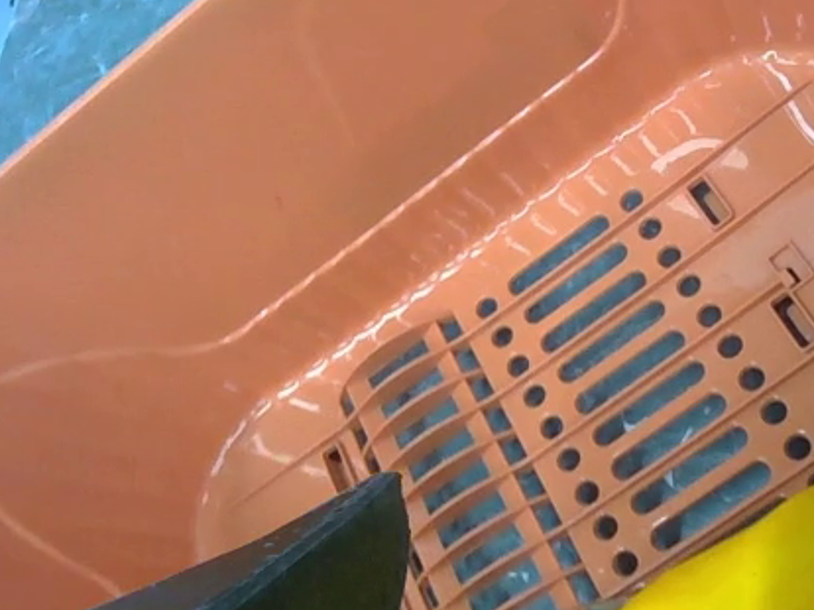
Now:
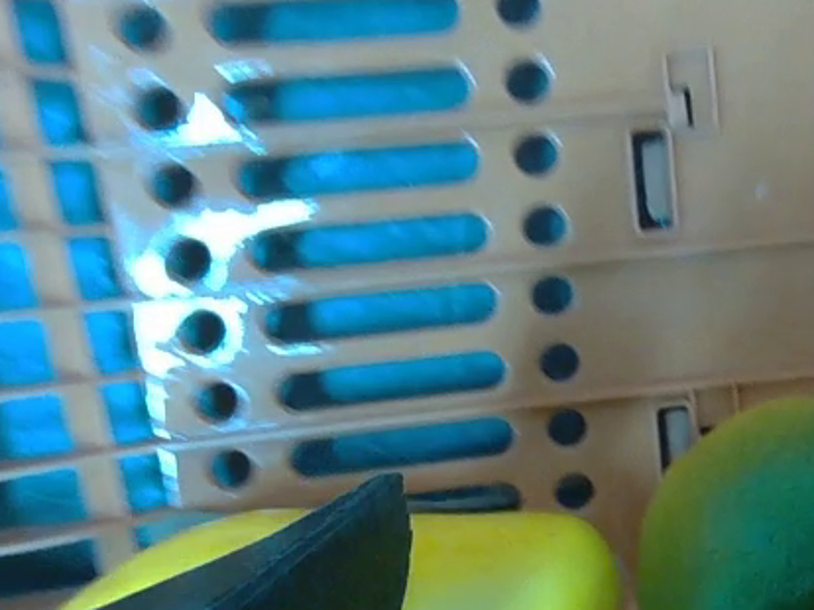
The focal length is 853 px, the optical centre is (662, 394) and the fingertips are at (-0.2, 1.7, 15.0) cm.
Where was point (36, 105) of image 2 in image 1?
[502, 451]
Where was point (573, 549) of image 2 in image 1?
out of view
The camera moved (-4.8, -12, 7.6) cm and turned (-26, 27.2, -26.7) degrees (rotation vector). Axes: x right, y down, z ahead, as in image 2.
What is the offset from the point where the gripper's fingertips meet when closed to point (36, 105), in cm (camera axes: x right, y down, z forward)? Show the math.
In image 1: (502, 451)
Lens distortion: small
Corrected for the turn = (502, 451) rotated by (26, -27.2, 26.7) degrees = (58, -220)
Disparity in y = -220 - 105 = -325 px
Pixels from centre = -220 - 394 = -614 px
Depth = (focal length * move down - pixels from centre * move ahead) / disparity = (853 * (-12) - (-614) * 7.6) / (-325) = (-10236 - (-4666.4)) / (-325) = -5569.6 / (-325) = 17.1 cm
Right of the camera = (x - centre x) * depth / focal length = (36 - 662) * 17.1 / 853 = -12.5 cm
Down from the camera = (y - centre y) * depth / focal length = (105 - 394) * 17.1 / 853 = -5.8 cm
Offset = (right, down, depth) - fingertips = (-12.5, -5.8, 17.1) - (-0.2, 1.7, 15.0) = (-12.3, -7.5, 2.1) cm
If I closed now, would that point be between the fingertips? no
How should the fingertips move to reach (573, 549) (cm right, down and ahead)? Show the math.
In image 1: out of view, so can't triangulate
Estimated depth ~ 17.4 cm
Right of the camera = (x - centre x) * depth / focal length = (573 - 662) * 17.4 / 853 = -1.8 cm
Down from the camera = (y - centre y) * depth / focal length = (549 - 394) * 17.4 / 853 = 3.2 cm
Offset = (right, down, depth) - fingertips = (-1.8, 3.2, 17.4) - (-0.2, 1.7, 15.0) = (-1.6, 1.5, 2.4) cm
If I closed now, would that point be between the fingertips? no
